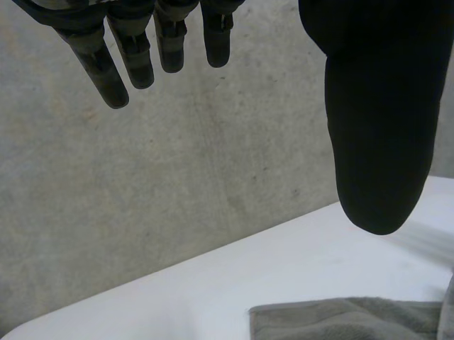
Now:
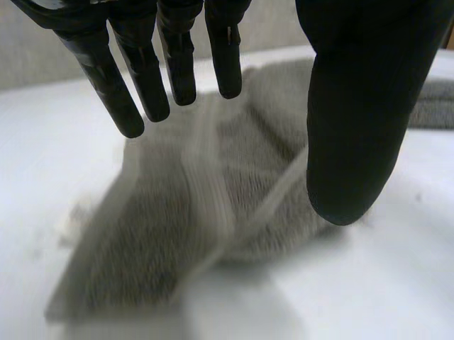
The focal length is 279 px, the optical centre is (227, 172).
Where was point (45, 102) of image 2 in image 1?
[132, 318]
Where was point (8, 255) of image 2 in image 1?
out of view
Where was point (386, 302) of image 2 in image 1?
out of view
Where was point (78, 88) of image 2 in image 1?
[159, 289]
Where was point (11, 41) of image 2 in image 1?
[104, 251]
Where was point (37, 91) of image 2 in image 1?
[123, 294]
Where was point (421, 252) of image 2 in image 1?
out of view
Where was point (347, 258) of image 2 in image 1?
out of view
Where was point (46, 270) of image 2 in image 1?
out of view
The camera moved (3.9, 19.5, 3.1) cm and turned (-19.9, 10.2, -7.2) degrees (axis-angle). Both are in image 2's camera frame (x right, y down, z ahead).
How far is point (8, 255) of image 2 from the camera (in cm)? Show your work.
Match in image 1: out of view, so can't triangulate
Estimated depth ≈ 25.4 cm
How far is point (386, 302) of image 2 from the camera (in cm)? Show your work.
Match in image 1: out of view, so can't triangulate
Estimated depth ≈ 21.4 cm
